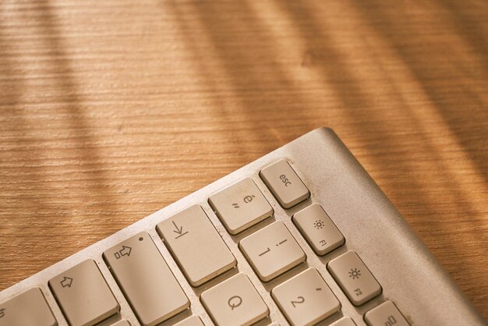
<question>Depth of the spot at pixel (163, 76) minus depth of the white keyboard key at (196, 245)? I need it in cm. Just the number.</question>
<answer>6.1</answer>
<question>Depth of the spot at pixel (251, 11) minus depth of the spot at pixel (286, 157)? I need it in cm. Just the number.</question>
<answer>6.4</answer>
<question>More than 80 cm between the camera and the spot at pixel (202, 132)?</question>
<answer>no</answer>
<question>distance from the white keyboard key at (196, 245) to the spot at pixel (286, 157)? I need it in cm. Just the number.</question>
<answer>4.6</answer>
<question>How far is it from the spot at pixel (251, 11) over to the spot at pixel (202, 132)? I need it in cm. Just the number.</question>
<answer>6.6</answer>
